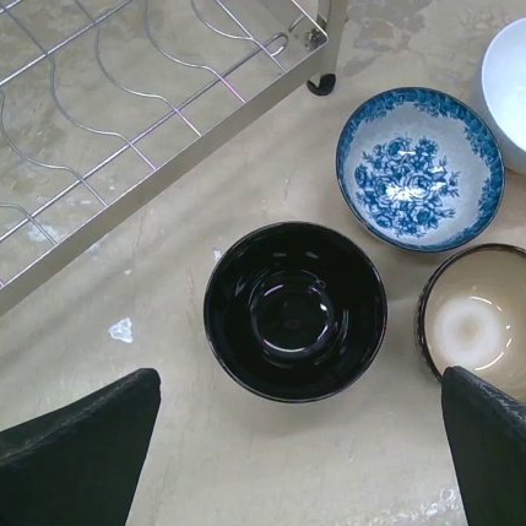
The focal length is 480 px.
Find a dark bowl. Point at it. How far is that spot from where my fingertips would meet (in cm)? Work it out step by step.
Where the fingertips would meet: at (299, 378), depth ≈ 14.8 cm
Dark bowl: at (293, 309), depth ≈ 34.1 cm
Forward = object depth − fingertip depth = 34.1 − 14.8 = 19.3 cm
Right of the fingertips ≈ -1.5 cm
Down from the fingertips ≈ -1.7 cm
Straight-line distance = √(forward² + right² + down²) = √(19.3² + (-1.5)² + (-1.7)²) = 19.4 cm
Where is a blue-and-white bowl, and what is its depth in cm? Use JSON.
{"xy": [419, 162], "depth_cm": 37.1}
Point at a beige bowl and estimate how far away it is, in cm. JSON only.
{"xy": [498, 318], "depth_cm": 36.6}
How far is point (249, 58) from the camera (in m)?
0.377
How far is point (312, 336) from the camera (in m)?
0.339
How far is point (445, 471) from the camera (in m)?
0.351
